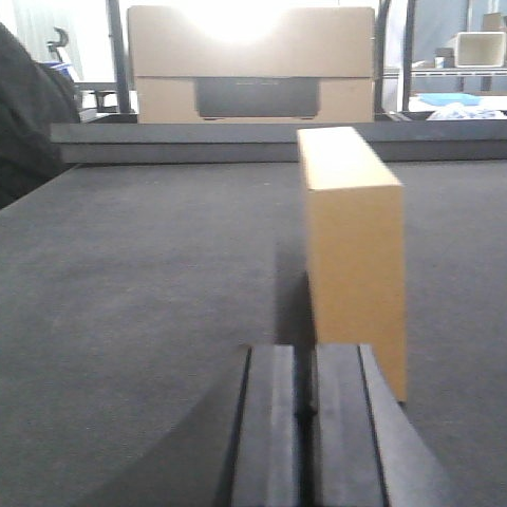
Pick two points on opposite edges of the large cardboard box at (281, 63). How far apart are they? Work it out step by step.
True size: about 45.9 cm
Edges: (132, 63), (373, 63)
Apparent size = 373 - 132 = 241 px
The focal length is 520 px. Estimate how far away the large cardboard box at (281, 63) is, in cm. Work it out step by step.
Distance from the camera = focal length * true size / apparent size = 520 * 45.9 / 241 = 99.0 cm
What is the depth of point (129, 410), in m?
0.341
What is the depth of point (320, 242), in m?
0.300
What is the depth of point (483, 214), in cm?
72.7
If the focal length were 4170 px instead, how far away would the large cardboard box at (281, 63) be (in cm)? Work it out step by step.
Distance from the camera = focal length * true size / apparent size = 4170 * 45.9 / 241 = 794.2 cm
